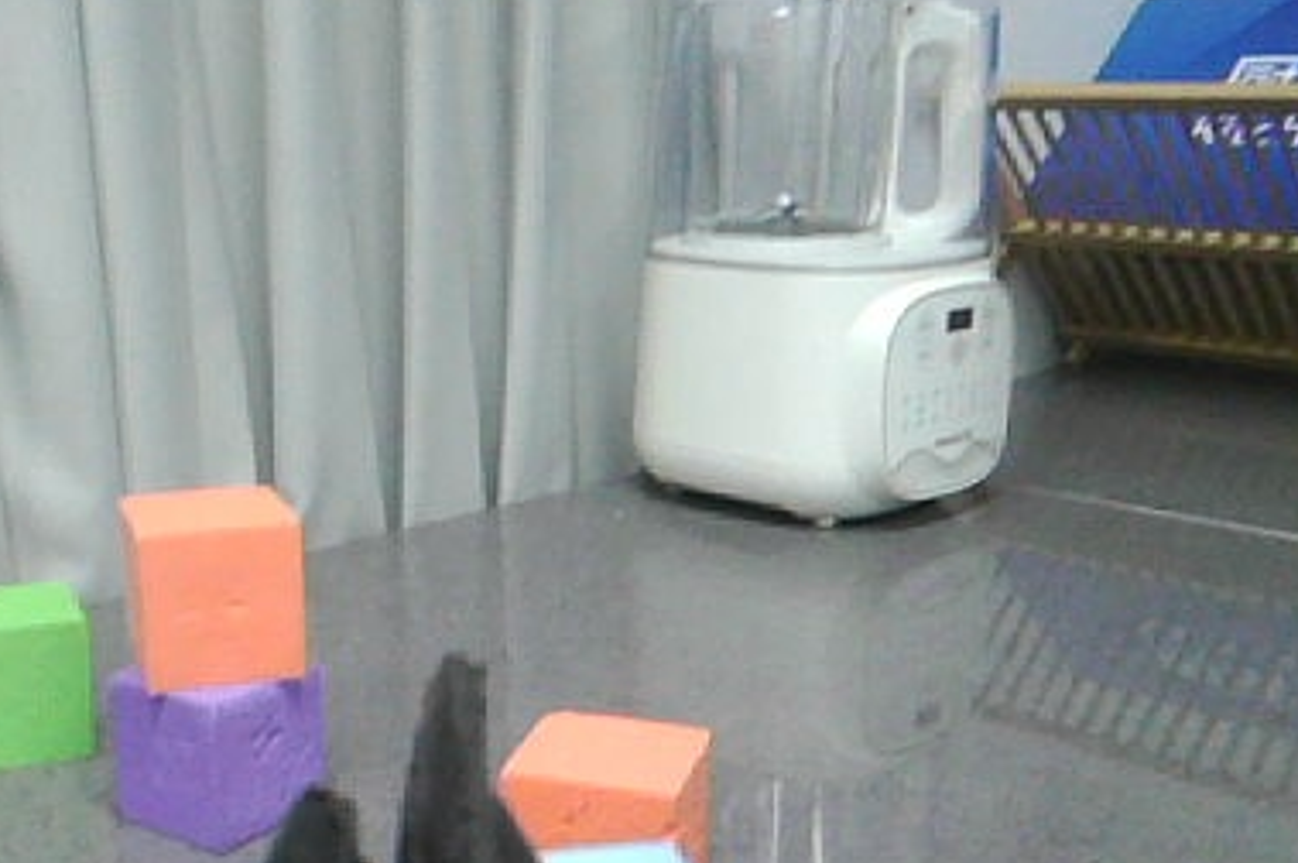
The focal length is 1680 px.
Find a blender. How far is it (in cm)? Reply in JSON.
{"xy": [823, 217], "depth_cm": 107.1}
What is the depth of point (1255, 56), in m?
1.560
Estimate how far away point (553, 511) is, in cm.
111.1
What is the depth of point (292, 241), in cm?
95.7
